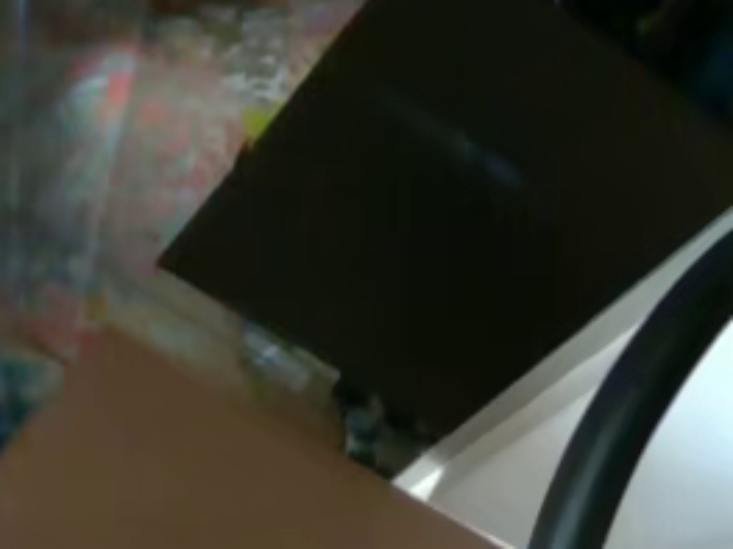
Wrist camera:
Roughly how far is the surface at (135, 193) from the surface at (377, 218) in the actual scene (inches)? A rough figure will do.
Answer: ~58 inches
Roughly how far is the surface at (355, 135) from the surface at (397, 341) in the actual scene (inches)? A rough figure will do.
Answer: ~11 inches
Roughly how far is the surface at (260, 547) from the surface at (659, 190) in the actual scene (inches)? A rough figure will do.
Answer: ~29 inches
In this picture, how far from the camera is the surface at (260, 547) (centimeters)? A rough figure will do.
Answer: 99 centimeters or so.
